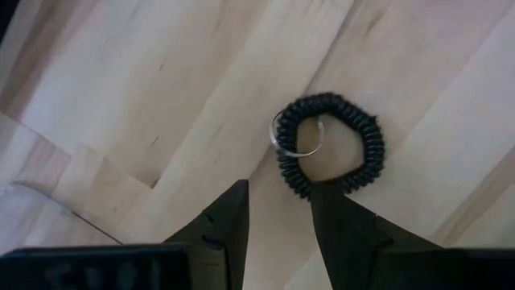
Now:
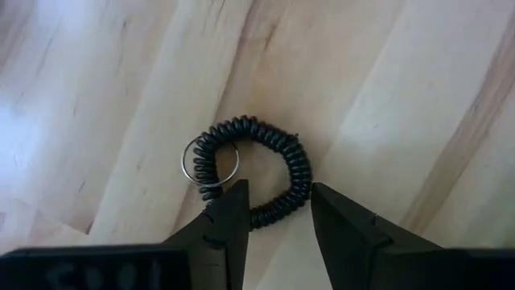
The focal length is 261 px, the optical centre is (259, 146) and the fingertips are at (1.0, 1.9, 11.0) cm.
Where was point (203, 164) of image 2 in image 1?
[286, 134]
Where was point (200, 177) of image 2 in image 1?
[283, 146]
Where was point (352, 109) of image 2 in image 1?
[437, 101]
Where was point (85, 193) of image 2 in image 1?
[156, 151]
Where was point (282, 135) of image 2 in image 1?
[365, 116]
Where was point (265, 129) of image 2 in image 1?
[350, 108]
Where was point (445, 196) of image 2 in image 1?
[498, 195]
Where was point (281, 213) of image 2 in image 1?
[350, 187]
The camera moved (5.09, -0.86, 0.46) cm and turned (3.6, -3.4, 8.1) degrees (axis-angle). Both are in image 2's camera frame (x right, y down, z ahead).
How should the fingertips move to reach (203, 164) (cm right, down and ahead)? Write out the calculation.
Match in image 1: (286, 134)
Lens distortion: small
Without the rotation = (286, 134) rotated by (-3.6, 3.4, -8.1) degrees = (301, 146)
Disparity in x = 301 - 203 = 98 px
Pixels from centre = 301 - 259 = 42 px
Depth = (focal length * move right - pixels from centre * move ahead) / disparity = (261 * 5.09 - 42 * 0.46) / 98 = (1328.49 - 19.32) / 98 = 1309.17 / 98 = 13.4 cm
Right of the camera = (x - centre x) * depth / focal length = (203 - 259) * 13.4 / 261 = -2.9 cm
Down from the camera = (y - centre y) * depth / focal length = (164 - 146) * 13.4 / 261 = 0.9 cm
From the fingertips = (right, down, depth) - fingertips = (-2.9, 0.9, 13.4) - (1.0, 1.9, 11.0) = (-3.9, -1.0, 2.4) cm
Between the fingers? no
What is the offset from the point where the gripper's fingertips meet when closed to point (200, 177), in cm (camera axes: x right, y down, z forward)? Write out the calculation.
Match in image 1: (283, 146)
Lens distortion: small
Without the rotation = (283, 146) rotated by (-3.6, 3.4, -8.1) degrees = (300, 158)
Disparity in x = 300 - 200 = 100 px
Pixels from centre = 300 - 259 = 41 px
Depth = (focal length * move right - pixels from centre * move ahead) / disparity = (261 * 5.09 - 41 * 0.46) / 100 = (1328.49 - 18.86) / 100 = 1309.63 / 100 = 13.1 cm
Right of the camera = (x - centre x) * depth / focal length = (200 - 259) * 13.1 / 261 = -3.0 cm
Down from the camera = (y - centre y) * depth / focal length = (177 - 146) * 13.1 / 261 = 1.6 cm
From the fingertips = (right, down, depth) - fingertips = (-3.0, 1.6, 13.1) - (1.0, 1.9, 11.0) = (-4.0, -0.3, 2.1) cm
Between the fingers? no
